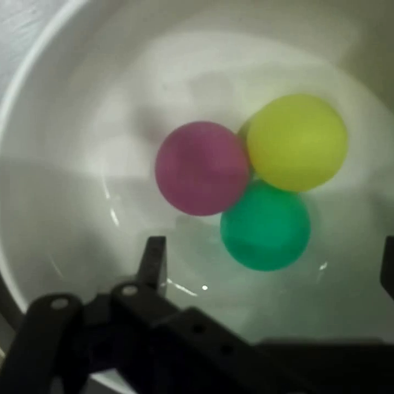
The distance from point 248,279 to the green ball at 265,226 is 2.3 inches.
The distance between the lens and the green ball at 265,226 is 6.7 inches.
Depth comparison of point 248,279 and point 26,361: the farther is point 248,279.
